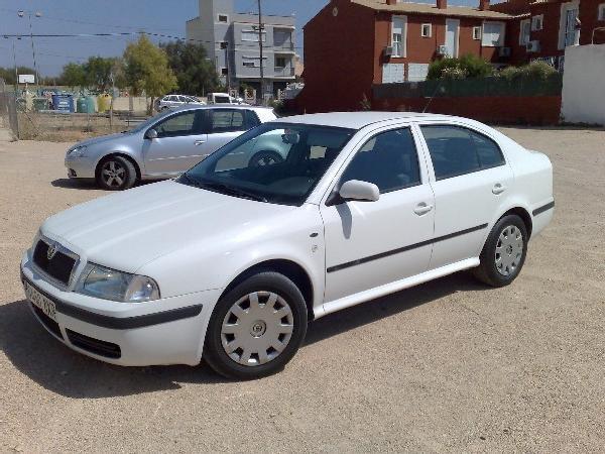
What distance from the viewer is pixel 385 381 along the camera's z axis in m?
3.60

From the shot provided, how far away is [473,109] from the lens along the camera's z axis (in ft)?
97.5

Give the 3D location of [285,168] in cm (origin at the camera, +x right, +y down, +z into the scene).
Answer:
(-12, -43, 429)

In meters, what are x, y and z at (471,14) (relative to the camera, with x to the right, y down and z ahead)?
(11.81, -14.84, 40.53)

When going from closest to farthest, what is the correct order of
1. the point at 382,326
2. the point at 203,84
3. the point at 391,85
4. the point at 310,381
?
the point at 310,381 → the point at 382,326 → the point at 391,85 → the point at 203,84

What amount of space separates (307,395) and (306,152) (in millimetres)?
1825

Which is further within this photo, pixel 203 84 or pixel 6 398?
pixel 203 84

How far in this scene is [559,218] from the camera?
7789 mm

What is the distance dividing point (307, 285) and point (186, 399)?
105 centimetres

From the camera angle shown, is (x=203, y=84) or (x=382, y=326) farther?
(x=203, y=84)

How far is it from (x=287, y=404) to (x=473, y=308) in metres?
2.11

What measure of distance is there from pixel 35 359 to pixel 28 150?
15.2 metres

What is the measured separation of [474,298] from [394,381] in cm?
172

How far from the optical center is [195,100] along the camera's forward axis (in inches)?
1896

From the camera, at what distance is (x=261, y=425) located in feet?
10.3

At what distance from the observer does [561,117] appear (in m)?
25.2

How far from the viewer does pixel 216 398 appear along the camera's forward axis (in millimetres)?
3379

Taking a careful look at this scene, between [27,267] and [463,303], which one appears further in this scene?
[463,303]

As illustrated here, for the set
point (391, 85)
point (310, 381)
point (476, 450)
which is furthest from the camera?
point (391, 85)

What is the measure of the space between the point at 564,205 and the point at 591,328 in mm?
4718

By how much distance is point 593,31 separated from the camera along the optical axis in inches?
1277

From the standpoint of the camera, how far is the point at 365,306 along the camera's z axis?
482cm

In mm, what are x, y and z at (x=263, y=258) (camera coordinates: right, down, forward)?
(-233, 190, 3473)
